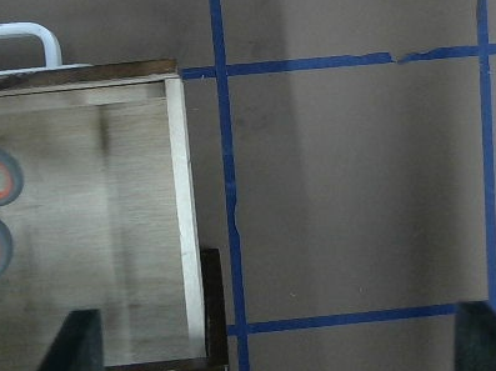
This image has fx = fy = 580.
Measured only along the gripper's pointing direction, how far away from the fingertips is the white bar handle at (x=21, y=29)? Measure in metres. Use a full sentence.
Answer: Only counting the approach direction, the white bar handle at (x=21, y=29) is forward of the fingertip plane by 0.217 m.
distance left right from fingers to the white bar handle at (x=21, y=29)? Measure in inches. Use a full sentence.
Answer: The lateral move that lines the hand up with the white bar handle at (x=21, y=29) is 5.8 in left.
